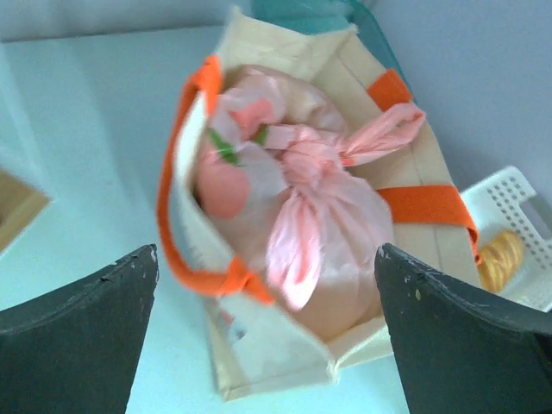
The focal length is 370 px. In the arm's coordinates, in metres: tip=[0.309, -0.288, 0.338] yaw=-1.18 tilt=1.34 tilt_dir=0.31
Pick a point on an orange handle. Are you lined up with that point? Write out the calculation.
Orange handle: at (214, 284)
Where the gripper would land, going straight down: (173, 341)
Offset right in the image ≈ 0.002 m
Offset up in the image ≈ 0.014 m
Image right, in the arm's axes = (cos(yaw), sin(yaw)) = (cos(-1.18), sin(-1.18)) = (0.381, -0.925)
Image up, in the arm's axes = (-sin(yaw), cos(yaw)) = (0.925, 0.381)
Move = offset right · image right + offset up · image up = 0.002 · (0.381, -0.925) + 0.014 · (0.925, 0.381) = (0.014, 0.003) m
Goal = tip + move = (0.309, -0.288) + (0.014, 0.003) = (0.323, -0.285) m
Length of the move = √(0.014² + 0.003²) = 0.014 m
Lined up (within 0.02 m)? 0.014 < 0.02, so yes
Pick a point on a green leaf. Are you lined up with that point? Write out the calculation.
Green leaf: at (224, 148)
Where the gripper would land, going straight down: (173, 341)
Offset right in the image ≈ 0.003 m
Offset up in the image ≈ 0.126 m
Image right, in the arm's axes = (cos(yaw), sin(yaw)) = (cos(-1.18), sin(-1.18)) = (0.381, -0.925)
Image up, in the arm's axes = (-sin(yaw), cos(yaw)) = (0.925, 0.381)
Move = offset right · image right + offset up · image up = 0.003 · (0.381, -0.925) + 0.126 · (0.925, 0.381) = (0.118, 0.045) m
Goal = tip + move = (0.309, -0.288) + (0.118, 0.045) = (0.427, -0.243) m
Length of the move = √(0.118² + 0.045²) = 0.126 m
Lined up (within 0.02 m)? 0.126 ≥ 0.02, so no
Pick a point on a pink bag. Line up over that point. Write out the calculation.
Pink bag: at (300, 216)
Where the gripper would land, going straight down: (173, 341)
Offset right in the image ≈ 0.058 m
Offset up in the image ≈ 0.065 m
Image right, in the arm's axes = (cos(yaw), sin(yaw)) = (cos(-1.18), sin(-1.18)) = (0.381, -0.925)
Image up, in the arm's axes = (-sin(yaw), cos(yaw)) = (0.925, 0.381)
Move = offset right · image right + offset up · image up = 0.058 · (0.381, -0.925) + 0.065 · (0.925, 0.381) = (0.082, -0.029) m
Goal = tip + move = (0.309, -0.288) + (0.082, -0.029) = (0.391, -0.317) m
Length of the move = √(0.082² + (-0.029)²) = 0.087 m
Lined up before the move (within 0.02 m)? 0.087 ≥ 0.02, so no
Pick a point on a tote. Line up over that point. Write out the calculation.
Tote: at (272, 357)
Where the gripper would land, going straight down: (173, 341)
Offset right in the image ≈ 0.064 m
Offset up in the image ≈ -0.026 m
Image right, in the arm's axes = (cos(yaw), sin(yaw)) = (cos(-1.18), sin(-1.18)) = (0.381, -0.925)
Image up, in the arm's axes = (-sin(yaw), cos(yaw)) = (0.925, 0.381)
Move = offset right · image right + offset up · image up = 0.064 · (0.381, -0.925) + (-0.026) · (0.925, 0.381) = (0.000, -0.069) m
Goal = tip + move = (0.309, -0.288) + (0.000, -0.069) = (0.309, -0.357) m
Length of the move = √(0.000² + (-0.069)²) = 0.069 m
Lined up before the move (within 0.02 m)? 0.069 ≥ 0.02, so no
